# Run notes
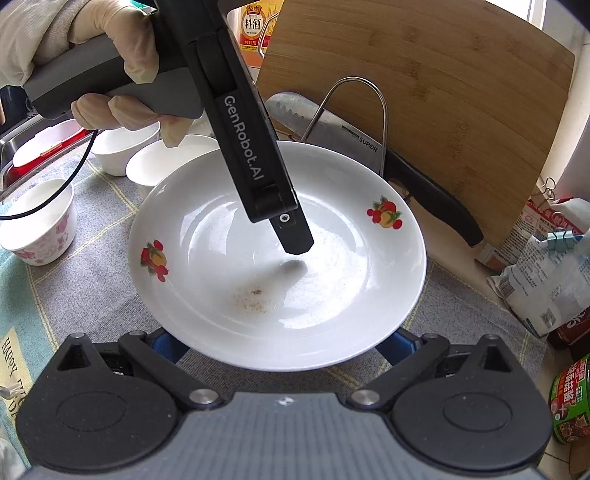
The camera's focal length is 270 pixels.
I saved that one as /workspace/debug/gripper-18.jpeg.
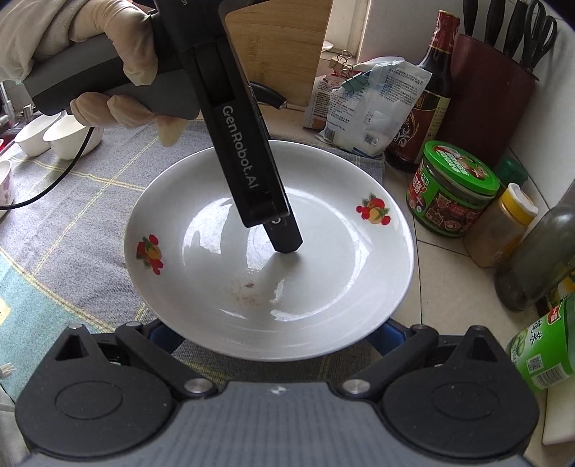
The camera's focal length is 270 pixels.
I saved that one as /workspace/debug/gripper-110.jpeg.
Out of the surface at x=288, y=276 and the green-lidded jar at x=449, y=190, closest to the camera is the surface at x=288, y=276.
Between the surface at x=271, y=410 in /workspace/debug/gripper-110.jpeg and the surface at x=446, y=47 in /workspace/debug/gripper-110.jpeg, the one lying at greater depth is the surface at x=446, y=47 in /workspace/debug/gripper-110.jpeg.
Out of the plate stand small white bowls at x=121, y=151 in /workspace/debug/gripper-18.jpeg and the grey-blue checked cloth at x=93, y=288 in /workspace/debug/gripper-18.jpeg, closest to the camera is the grey-blue checked cloth.
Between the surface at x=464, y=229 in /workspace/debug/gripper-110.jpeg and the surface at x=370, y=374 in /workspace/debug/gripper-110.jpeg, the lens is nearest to the surface at x=370, y=374 in /workspace/debug/gripper-110.jpeg.
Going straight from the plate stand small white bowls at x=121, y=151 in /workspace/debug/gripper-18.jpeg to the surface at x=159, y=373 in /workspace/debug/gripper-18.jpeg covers 31.7 centimetres.
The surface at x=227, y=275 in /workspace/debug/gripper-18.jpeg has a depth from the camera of 14.7 centimetres.
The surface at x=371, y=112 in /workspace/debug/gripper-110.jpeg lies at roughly 30.1 centimetres from the camera.
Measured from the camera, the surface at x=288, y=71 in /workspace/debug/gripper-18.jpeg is 28.5 centimetres away.
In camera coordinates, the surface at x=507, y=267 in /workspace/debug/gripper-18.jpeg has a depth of 23.8 centimetres.
